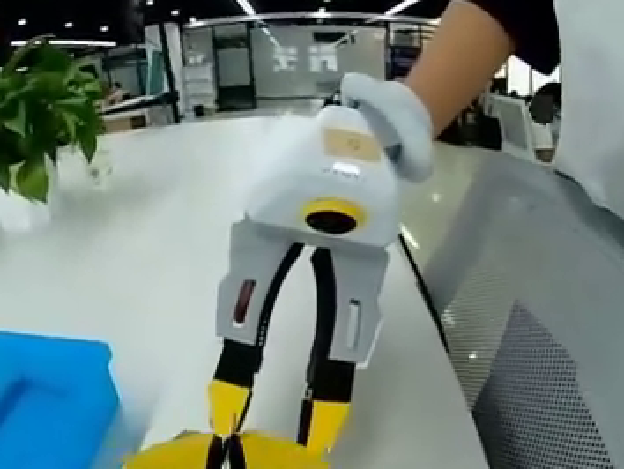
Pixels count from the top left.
**distance camera the spot at x=506, y=406
A) 9.5 inches
B) 13.9 inches**
A

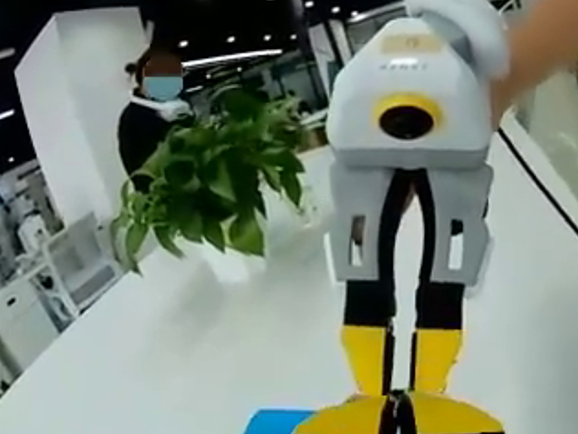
**distance camera the spot at x=450, y=310
A) 4.0 inches
B) 6.2 inches**
B

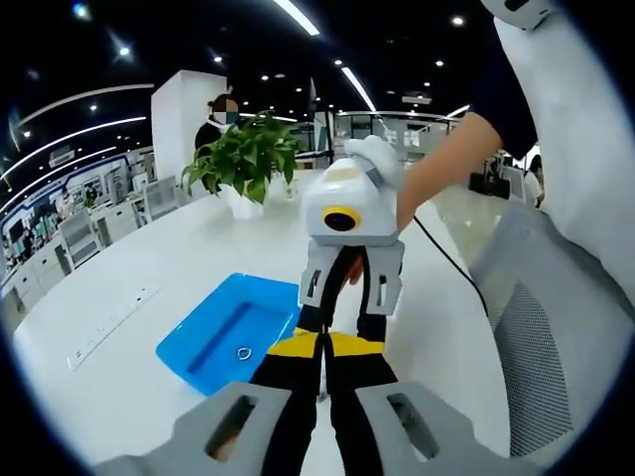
**distance camera the spot at x=273, y=229
A) 10.8 inches
B) 90.2 inches
C) 44.4 inches
D) 21.9 inches**
D

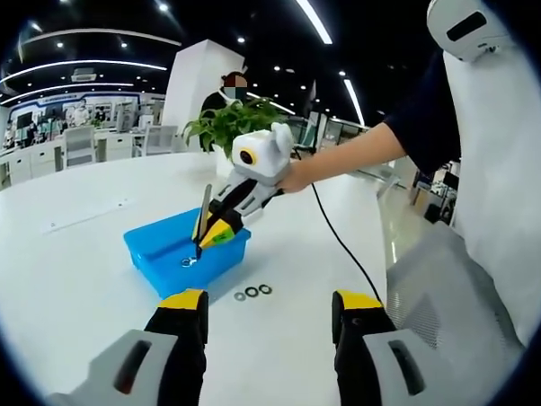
**distance camera the spot at x=259, y=167
A) 10.1 inches
B) 18.9 inches**
A

